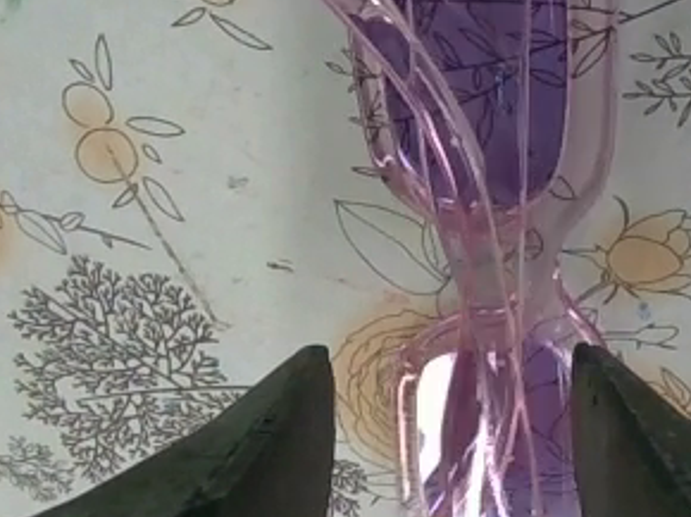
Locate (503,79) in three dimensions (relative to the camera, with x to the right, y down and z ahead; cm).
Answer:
(2.7, -3.1, 15.8)

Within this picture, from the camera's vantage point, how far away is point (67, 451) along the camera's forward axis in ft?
0.733

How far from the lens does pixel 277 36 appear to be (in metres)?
0.166

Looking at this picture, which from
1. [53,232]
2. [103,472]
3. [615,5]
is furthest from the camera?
[103,472]

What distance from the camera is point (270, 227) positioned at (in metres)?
0.183

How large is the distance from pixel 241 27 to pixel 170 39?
0.014 meters

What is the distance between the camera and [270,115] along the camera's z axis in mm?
173

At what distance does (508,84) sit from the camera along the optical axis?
0.158m

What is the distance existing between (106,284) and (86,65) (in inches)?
1.82

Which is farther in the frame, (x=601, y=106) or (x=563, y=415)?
(x=563, y=415)

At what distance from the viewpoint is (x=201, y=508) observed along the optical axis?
0.086 m

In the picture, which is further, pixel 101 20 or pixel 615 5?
pixel 101 20

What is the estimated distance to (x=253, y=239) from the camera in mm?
185

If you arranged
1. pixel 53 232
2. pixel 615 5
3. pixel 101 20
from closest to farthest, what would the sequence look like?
pixel 615 5 → pixel 101 20 → pixel 53 232

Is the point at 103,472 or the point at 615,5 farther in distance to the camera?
the point at 103,472

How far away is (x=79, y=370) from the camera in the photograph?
212 mm

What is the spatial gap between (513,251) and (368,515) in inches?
2.97

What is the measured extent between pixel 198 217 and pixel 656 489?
0.393ft

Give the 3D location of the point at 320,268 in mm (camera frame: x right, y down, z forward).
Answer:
(-4, 2, 184)

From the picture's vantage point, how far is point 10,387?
0.219m

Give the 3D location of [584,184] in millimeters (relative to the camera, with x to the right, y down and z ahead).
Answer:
(43, -13, 163)

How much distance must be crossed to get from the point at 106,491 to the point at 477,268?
97 mm

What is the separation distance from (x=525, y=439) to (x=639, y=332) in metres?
0.033
